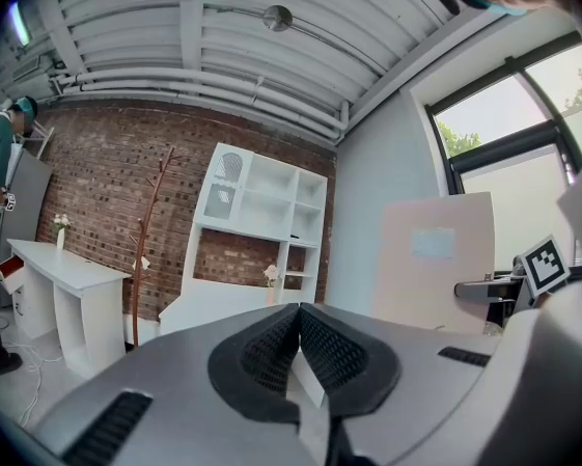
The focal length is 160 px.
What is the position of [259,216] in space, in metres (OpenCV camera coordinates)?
(-0.279, -0.148, 1.387)

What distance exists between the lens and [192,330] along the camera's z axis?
0.219 feet

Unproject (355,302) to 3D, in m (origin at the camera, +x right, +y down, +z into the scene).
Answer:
(0.556, 0.614, 1.257)

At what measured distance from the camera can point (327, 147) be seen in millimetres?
1833

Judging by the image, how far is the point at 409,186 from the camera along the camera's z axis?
0.914 m

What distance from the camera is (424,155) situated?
76.8 cm

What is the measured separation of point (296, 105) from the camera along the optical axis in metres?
1.207

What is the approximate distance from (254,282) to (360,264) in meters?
0.953

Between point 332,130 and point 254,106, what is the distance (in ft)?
2.837

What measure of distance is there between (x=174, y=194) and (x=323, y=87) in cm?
187.2

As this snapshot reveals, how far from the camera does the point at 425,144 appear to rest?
75.5 cm

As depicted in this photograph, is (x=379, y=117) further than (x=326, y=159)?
No

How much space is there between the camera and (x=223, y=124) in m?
1.393

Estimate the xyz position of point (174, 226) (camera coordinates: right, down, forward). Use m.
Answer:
(-1.003, -0.044, 1.188)

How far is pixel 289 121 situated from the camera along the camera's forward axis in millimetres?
1486

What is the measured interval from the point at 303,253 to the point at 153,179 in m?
1.597

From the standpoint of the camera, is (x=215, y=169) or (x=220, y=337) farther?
(x=215, y=169)

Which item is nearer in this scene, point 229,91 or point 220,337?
point 220,337

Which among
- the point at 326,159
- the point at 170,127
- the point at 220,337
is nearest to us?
the point at 220,337

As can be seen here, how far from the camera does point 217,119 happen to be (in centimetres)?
137.1

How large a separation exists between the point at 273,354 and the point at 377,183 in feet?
4.749

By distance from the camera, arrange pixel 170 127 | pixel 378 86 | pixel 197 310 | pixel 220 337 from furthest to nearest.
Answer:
1. pixel 170 127
2. pixel 378 86
3. pixel 197 310
4. pixel 220 337

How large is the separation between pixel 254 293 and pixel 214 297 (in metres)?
0.335
